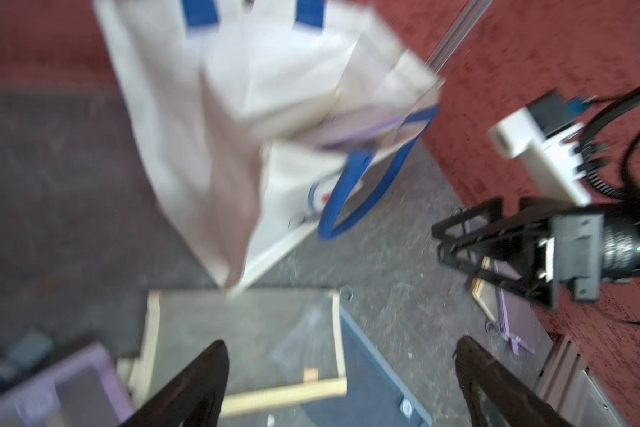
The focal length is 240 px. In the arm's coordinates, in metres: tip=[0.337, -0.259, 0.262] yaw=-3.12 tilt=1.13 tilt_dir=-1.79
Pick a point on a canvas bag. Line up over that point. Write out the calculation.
Canvas bag: pixel (234, 73)
Going straight down, the gripper lands at: (247, 377)
Error right in the picture ≈ -0.097 m
Error up in the picture ≈ 0.277 m
Picture right, in the arm's axes = (cos(yaw), sin(yaw)) = (cos(-3.12), sin(-3.12)) = (-1.000, -0.022)
Picture up, in the arm's axes = (-sin(yaw), cos(yaw)) = (0.022, -1.000)
Move = error right · picture right + error up · picture up = -0.097 · (-1.000, -0.022) + 0.277 · (0.022, -1.000) = (0.103, -0.275) m
Target = tip + move = (0.337, -0.259) + (0.103, -0.275) = (0.440, -0.534) m
Distance to move = √(0.103² + (-0.275)²) = 0.294 m
Already lined up (within 0.02 m)? 0.294 ≥ 0.02, so no
